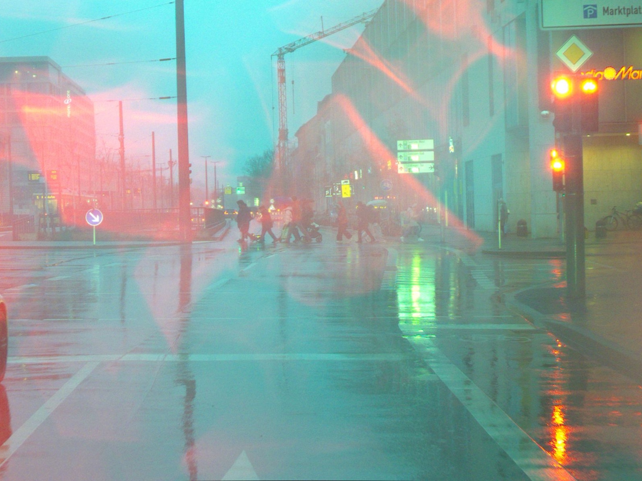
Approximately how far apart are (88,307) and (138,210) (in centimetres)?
387

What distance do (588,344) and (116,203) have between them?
36.1 m

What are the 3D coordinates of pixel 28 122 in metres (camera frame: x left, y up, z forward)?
(10.38, 4.16, 48.64)

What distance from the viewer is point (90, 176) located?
161 feet

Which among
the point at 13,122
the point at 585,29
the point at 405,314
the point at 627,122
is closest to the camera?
the point at 585,29

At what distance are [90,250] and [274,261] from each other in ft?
27.9

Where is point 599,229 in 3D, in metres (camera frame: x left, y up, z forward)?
(-12.26, 0.48, 60.76)

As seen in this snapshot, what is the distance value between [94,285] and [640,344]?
37.2 metres

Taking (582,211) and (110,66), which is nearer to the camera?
(110,66)

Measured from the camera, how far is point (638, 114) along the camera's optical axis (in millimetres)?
58113

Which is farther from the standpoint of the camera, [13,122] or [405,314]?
[405,314]

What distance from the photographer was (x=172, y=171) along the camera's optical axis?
49.3 m

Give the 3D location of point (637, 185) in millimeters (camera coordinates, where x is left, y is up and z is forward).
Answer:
(-13967, 2423, 60900)

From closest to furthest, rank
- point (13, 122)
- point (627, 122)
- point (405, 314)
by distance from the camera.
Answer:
point (13, 122) < point (627, 122) < point (405, 314)

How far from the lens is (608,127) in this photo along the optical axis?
5843 centimetres

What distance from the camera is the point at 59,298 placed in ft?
161

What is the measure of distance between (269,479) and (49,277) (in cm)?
4202

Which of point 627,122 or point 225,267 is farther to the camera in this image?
point 627,122

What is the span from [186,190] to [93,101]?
180 inches

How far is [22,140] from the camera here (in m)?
48.5

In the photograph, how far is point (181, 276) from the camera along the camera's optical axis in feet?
162

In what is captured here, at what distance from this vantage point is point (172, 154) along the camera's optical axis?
49.3 m

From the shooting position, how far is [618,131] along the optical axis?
58442 millimetres
